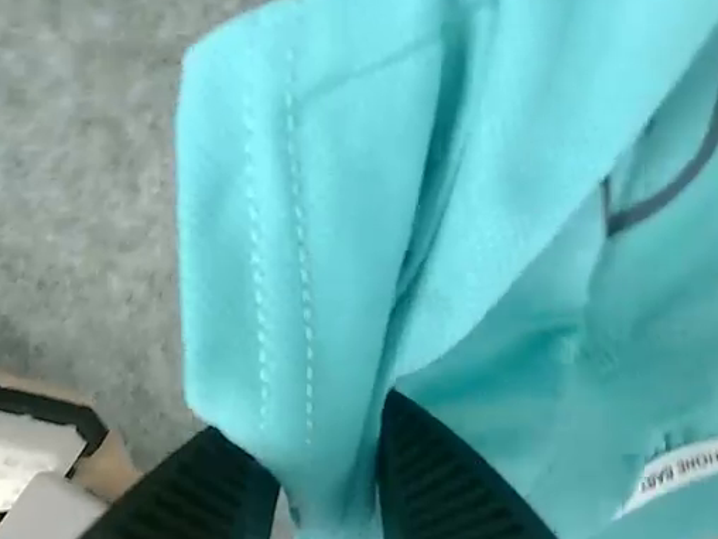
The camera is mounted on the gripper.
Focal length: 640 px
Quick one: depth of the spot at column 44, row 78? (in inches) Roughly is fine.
6

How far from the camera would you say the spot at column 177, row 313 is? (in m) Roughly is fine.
0.20

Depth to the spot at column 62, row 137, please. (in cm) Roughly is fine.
17

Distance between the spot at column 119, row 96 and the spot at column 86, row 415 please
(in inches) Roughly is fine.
5

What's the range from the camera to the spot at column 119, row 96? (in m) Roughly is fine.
0.16

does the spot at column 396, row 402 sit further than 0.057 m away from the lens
yes

